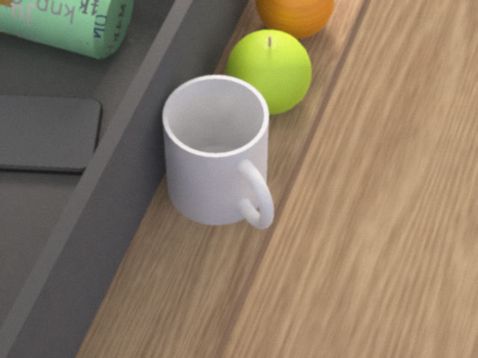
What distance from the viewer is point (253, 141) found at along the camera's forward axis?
2.966ft

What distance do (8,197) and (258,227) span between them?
0.191m

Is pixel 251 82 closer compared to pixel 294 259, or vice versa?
pixel 251 82

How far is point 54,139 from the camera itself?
0.995 metres

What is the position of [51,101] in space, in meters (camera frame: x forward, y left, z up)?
(1.018, 0.145, 0.061)

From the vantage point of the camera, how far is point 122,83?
3.410 feet

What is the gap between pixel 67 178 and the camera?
3.225ft

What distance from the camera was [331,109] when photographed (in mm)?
2125

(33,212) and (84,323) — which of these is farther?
(33,212)

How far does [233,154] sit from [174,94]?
68 millimetres

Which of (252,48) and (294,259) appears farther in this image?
(294,259)

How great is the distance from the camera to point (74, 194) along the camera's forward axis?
2.721ft

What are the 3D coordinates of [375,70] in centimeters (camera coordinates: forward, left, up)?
(217.6, -22.6, 18.0)

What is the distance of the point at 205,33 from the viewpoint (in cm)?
99.1

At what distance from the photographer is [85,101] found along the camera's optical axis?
1017 mm

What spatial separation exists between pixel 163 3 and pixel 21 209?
233 mm

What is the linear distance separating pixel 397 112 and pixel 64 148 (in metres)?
1.200
